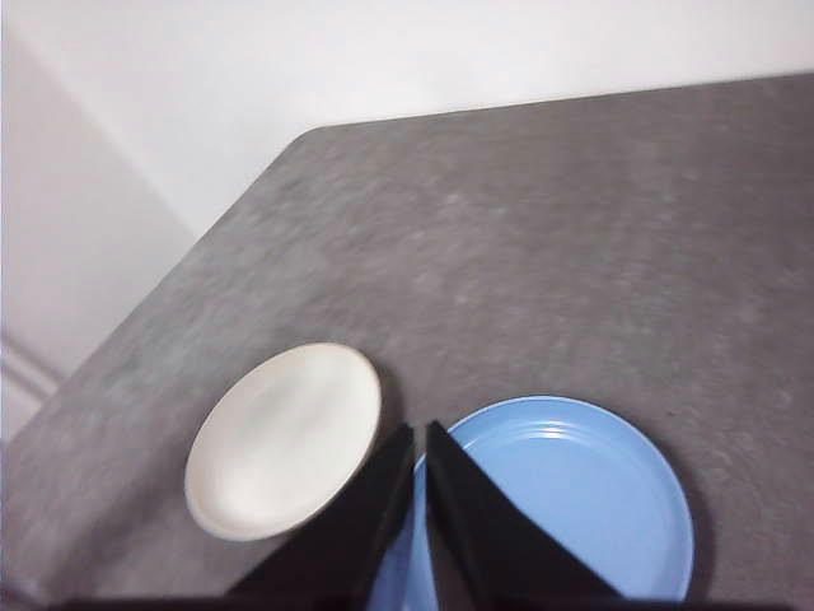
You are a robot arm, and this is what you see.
how should u move the fingers to reach the blue plate at (566, 498) (side, height, depth)
=> 10.4 centimetres right / 20.0 centimetres down / 22.1 centimetres forward.
